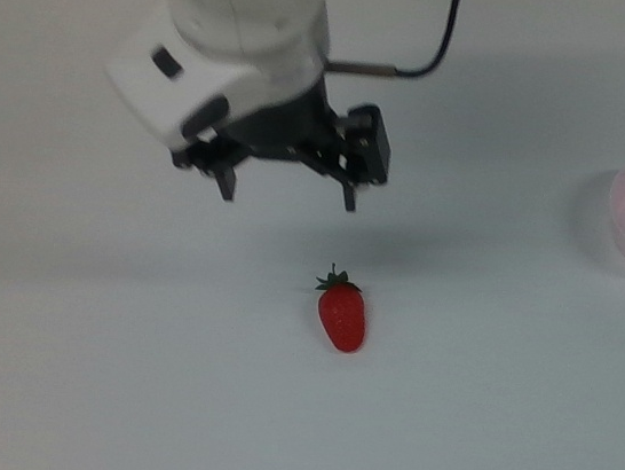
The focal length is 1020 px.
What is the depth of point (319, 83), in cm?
63.4
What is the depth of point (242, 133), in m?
0.638
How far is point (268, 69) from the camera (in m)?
0.570
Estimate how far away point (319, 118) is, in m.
0.657
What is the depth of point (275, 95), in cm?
59.2
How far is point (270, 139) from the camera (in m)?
0.642
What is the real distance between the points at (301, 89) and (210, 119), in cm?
6.5
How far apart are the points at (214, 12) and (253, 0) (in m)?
0.024
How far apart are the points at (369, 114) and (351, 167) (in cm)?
5.5
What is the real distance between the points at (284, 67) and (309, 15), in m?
0.033
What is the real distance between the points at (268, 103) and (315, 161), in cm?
8.7
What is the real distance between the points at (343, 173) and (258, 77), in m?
0.154
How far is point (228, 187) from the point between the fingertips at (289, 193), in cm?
4.5
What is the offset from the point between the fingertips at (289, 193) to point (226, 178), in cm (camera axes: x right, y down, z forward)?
-4.3, -0.7, -2.5
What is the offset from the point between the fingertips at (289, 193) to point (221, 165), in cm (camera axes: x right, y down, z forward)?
-4.1, -1.2, -5.0
